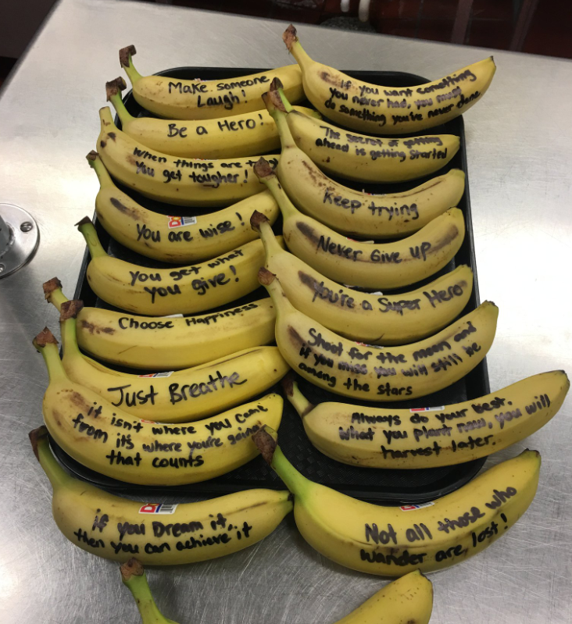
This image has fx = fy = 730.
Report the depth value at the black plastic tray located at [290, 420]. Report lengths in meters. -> 0.552 meters
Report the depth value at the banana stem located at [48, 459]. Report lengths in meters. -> 0.518 meters
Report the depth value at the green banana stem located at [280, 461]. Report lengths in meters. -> 0.497 meters
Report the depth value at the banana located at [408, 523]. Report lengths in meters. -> 0.489 meters
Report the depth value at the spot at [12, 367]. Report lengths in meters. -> 0.615 meters
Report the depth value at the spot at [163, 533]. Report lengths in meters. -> 0.488 meters
